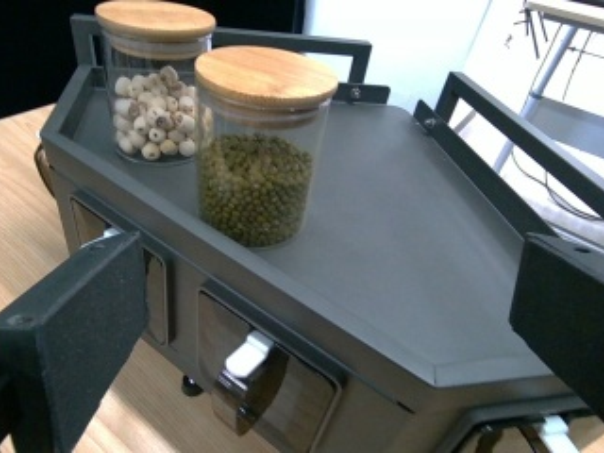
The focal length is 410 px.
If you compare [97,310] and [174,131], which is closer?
[97,310]

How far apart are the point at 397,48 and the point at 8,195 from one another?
1.540 meters

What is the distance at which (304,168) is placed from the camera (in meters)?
0.202

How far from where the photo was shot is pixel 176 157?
0.891 feet

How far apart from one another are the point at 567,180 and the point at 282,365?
0.629ft

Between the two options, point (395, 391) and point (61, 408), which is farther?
point (395, 391)

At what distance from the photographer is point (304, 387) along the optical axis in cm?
19.3

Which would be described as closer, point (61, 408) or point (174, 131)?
point (61, 408)

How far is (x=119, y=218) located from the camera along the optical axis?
0.227 m

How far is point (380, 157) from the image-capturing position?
0.324 meters

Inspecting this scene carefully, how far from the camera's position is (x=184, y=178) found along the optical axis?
0.854 feet

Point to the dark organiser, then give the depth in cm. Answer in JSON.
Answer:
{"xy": [421, 248], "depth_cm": 24.5}

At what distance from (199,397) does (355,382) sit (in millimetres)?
155

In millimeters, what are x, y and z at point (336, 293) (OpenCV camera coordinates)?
(17, 33, 206)

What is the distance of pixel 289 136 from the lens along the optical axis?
183 mm

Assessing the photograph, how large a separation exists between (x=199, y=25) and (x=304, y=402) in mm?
211

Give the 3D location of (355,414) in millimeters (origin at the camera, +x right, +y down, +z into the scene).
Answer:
(24, 84, 184)

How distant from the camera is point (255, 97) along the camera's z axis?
0.166 meters
